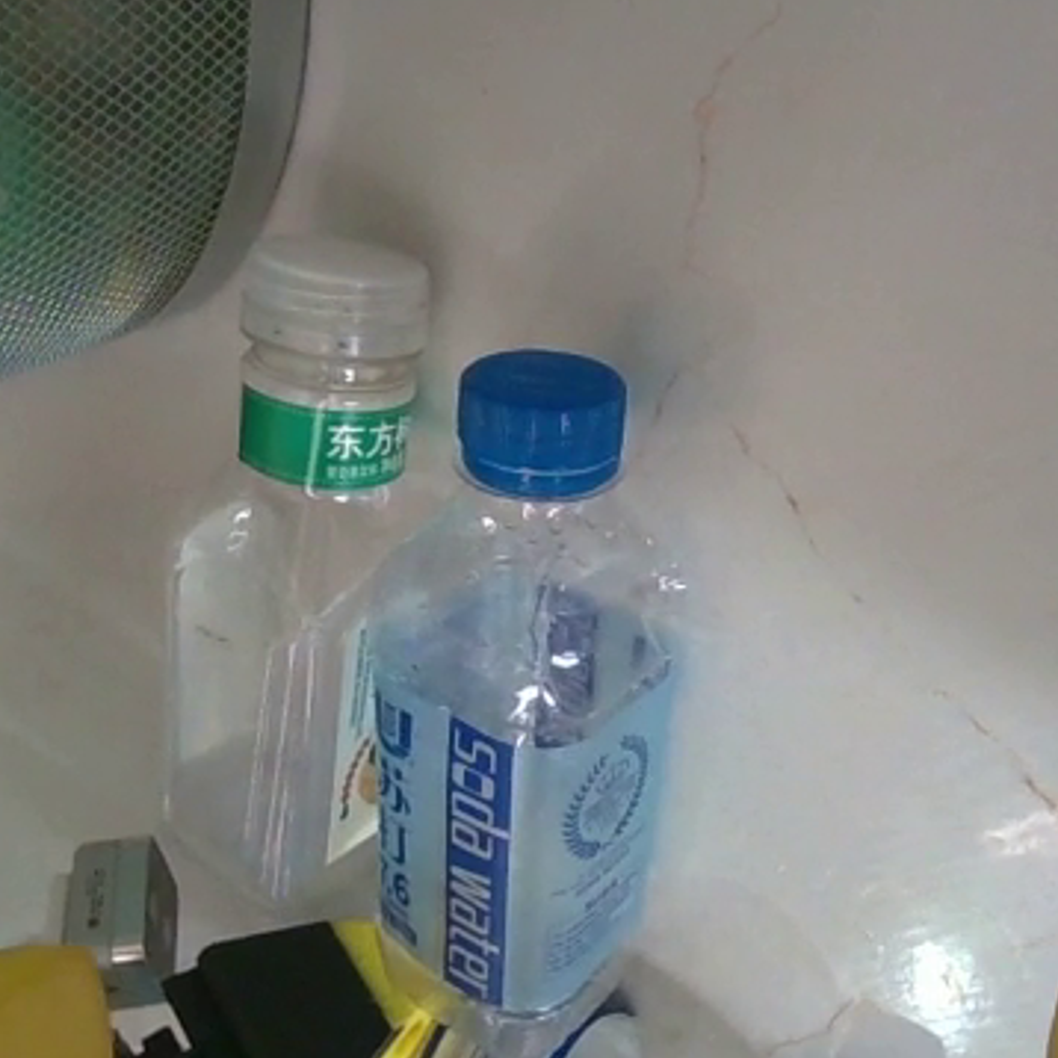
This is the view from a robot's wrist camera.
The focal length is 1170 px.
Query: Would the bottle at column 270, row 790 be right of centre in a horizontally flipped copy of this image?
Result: yes
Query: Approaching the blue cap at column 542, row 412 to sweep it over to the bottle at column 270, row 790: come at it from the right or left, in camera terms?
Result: right
